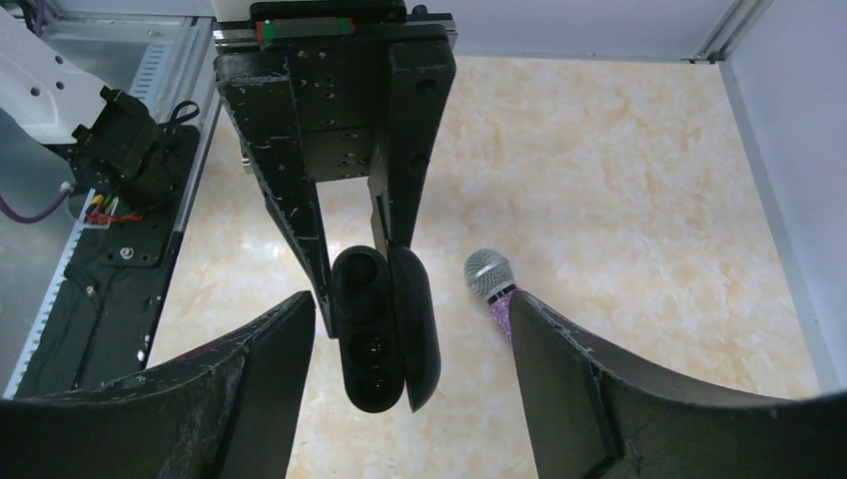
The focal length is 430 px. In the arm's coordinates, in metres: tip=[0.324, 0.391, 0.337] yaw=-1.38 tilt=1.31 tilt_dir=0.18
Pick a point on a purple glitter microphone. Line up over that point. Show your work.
Purple glitter microphone: at (489, 276)
Spot straight below the gripper: (411, 310)
Gap right in the picture ≈ 0.083 m
Gap up in the picture ≈ 0.111 m
Picture right, in the arm's axes = (cos(yaw), sin(yaw)) = (cos(-1.38), sin(-1.38)) = (0.190, -0.982)
Picture up, in the arm's axes = (-sin(yaw), cos(yaw)) = (0.982, 0.190)
Move = gap right · picture right + gap up · picture up = 0.083 · (0.190, -0.982) + 0.111 · (0.982, 0.190) = (0.125, -0.060) m
New position = tip + move = (0.324, 0.391) + (0.125, -0.060) = (0.449, 0.331) m
Length of the move = √(0.125² + (-0.060)²) = 0.139 m
Lined up before moving (within 0.02 m)? 0.139 ≥ 0.02, so no
